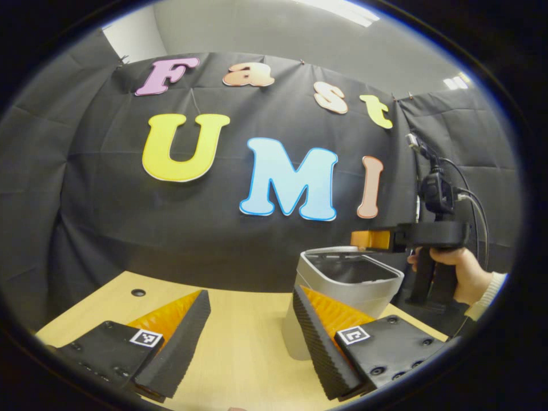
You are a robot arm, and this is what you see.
- 1200 millimeters — is the spot at pixel column 202, row 74 closer than that to the camera?
- Yes.
- Please estimate how far the spot at pixel column 192, row 225 lies from the spot at pixel column 309, row 164. (in millimeters)
- 543 millimeters.
- What distance separates the spot at pixel column 146, row 250 from the spot at pixel column 314, row 160? (in millimeters)
- 816 millimeters.
